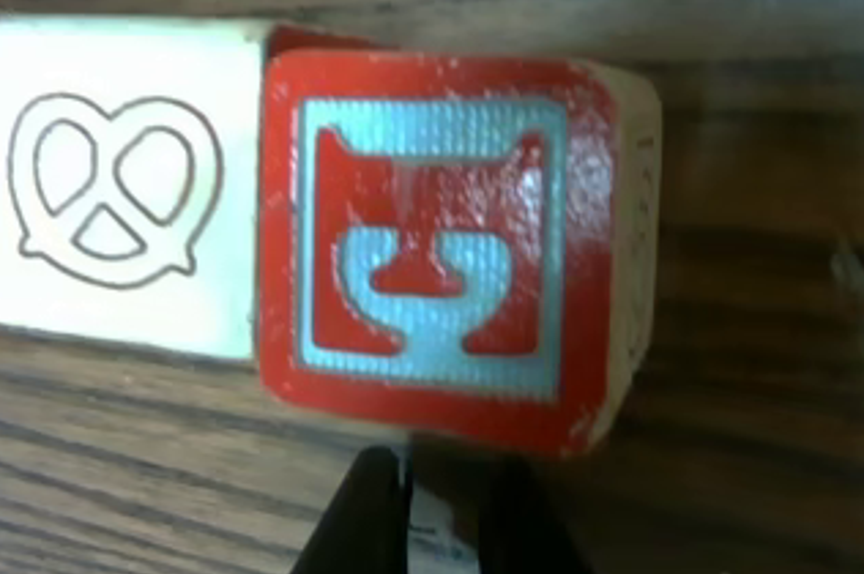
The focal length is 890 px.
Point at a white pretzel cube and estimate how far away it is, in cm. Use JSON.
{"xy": [116, 94], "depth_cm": 7.8}
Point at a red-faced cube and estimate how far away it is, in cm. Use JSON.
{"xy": [457, 168], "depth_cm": 6.9}
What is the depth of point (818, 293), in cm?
8.9
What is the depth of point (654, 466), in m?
0.096
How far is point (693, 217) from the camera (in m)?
0.093
